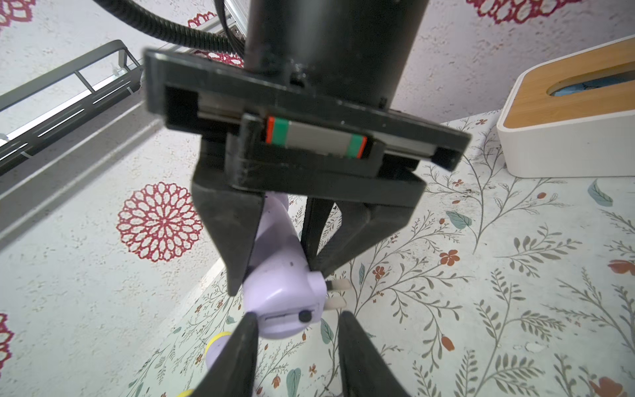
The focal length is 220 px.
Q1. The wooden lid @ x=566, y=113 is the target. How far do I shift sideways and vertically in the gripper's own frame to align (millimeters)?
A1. right 233, up 60

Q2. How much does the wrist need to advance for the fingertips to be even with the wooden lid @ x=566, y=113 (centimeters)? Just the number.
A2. 14.3

